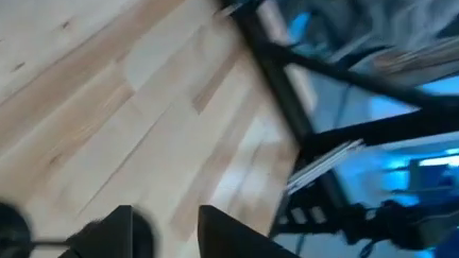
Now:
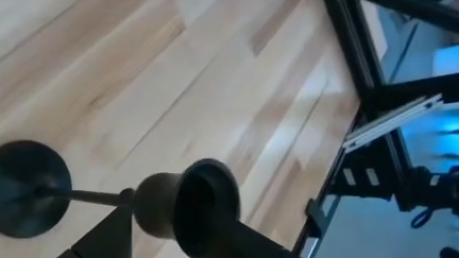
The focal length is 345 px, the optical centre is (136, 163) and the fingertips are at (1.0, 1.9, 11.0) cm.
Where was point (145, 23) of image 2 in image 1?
[97, 91]
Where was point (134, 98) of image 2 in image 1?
[90, 155]
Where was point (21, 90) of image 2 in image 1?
out of view
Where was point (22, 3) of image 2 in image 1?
out of view
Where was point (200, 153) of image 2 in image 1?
[154, 200]
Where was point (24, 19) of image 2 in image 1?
out of view
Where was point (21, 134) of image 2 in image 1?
out of view
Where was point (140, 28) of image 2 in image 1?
[93, 95]
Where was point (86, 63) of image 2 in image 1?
[46, 127]
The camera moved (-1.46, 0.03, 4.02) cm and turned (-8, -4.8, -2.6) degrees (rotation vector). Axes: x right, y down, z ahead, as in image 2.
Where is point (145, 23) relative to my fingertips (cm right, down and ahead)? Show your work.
Same point in image 1: (97, 91)
Lens distortion: small
Corrected for the turn = (97, 91) rotated by (8, 4.8, 2.6) degrees = (130, 38)
Disparity in x = 130 − 145 = -15 px
Pixels from centre = 130 − 136 = -6 px
Depth = (focal length × move right − pixels from centre × move ahead) / disparity = (345 × (-1.46) − (-6) × 4.02) / (-15) = (-503.7 − (-24.12)) / (-15) = -479.58 / (-15) = 32.0 cm
Right of the camera = (x − centre x) × depth / focal length = (145 − 136) × 32.0 / 345 = 0.8 cm
Down from the camera = (y − centre y) × depth / focal length = (23 − 163) × 32.0 / 345 = -13.0 cm
From the fingertips = (right, down, depth) − fingertips = (0.8, -13.0, 32.0) − (1.0, 1.9, 11.0) = (-0.2, -14.9, 21.0) cm
Between the fingers? no
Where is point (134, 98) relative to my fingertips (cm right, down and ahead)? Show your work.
Same point in image 1: (90, 155)
Lens distortion: small
Corrected for the turn = (90, 155) rotated by (8, 4.8, 2.6) degrees = (120, 105)
Disparity in x = 120 − 134 = -14 px
Pixels from centre = 120 − 136 = -16 px
Depth = (focal length × move right − pixels from centre × move ahead) / disparity = (345 × (-1.46) − (-16) × 4.02) / (-14) = (-503.7 − (-64.32)) / (-14) = -439.38 / (-14) = 31.4 cm
Right of the camera = (x − centre x) × depth / focal length = (134 − 136) × 31.4 / 345 = -0.2 cm
Down from the camera = (y − centre y) × depth / focal length = (98 − 163) × 31.4 / 345 = -5.9 cm
From the fingertips = (right, down, depth) − fingertips = (-0.2, -5.9, 31.4) − (1.0, 1.9, 11.0) = (-1.2, -7.8, 20.4) cm
Between the fingers? no
